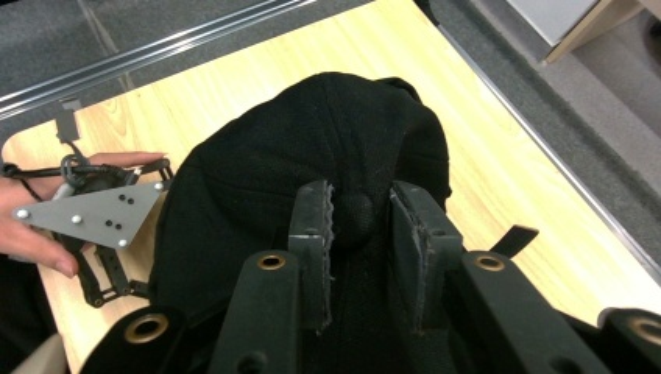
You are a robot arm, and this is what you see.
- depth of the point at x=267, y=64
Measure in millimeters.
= 472
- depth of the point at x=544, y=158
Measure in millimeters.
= 458
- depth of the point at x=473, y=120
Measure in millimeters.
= 469
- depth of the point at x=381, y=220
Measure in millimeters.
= 99
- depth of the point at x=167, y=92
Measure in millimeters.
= 440
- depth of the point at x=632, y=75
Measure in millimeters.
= 1361
